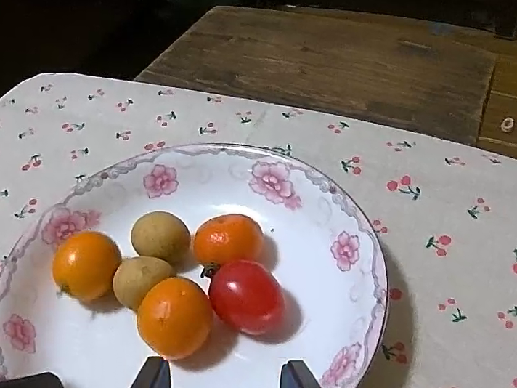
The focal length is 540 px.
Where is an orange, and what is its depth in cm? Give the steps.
Position in the image: (176, 317)
Endpoints: (149, 345), (203, 291)
Apparent size = sqrt((203 - 149)^2 + (345 - 291)^2) = 76 px
Actual size ≈ 3.4 cm
Distance from the camera = focal length * actual size / apparent size = 540 * 3.4 / 76 = 24.2 cm
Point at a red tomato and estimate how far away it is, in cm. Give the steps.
Position in the image: (245, 293)
Endpoints: (218, 269), (276, 327)
Apparent size = sqrt((276 - 218)^2 + (327 - 269)^2) = 82 px
Actual size ≈ 3.7 cm
Distance from the camera = focal length * actual size / apparent size = 540 * 3.7 / 82 = 24.4 cm
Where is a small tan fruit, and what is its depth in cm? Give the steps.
Position in the image: (139, 274)
Endpoints: (117, 297), (157, 259)
Apparent size = sqrt((157 - 117)^2 + (297 - 259)^2) = 55 px
Actual size ≈ 2.7 cm
Distance from the camera = focal length * actual size / apparent size = 540 * 2.7 / 55 = 26.5 cm
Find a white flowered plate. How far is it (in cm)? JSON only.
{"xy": [325, 257], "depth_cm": 26.4}
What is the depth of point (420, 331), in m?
0.245
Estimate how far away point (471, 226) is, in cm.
27.6
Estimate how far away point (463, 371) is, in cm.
22.7
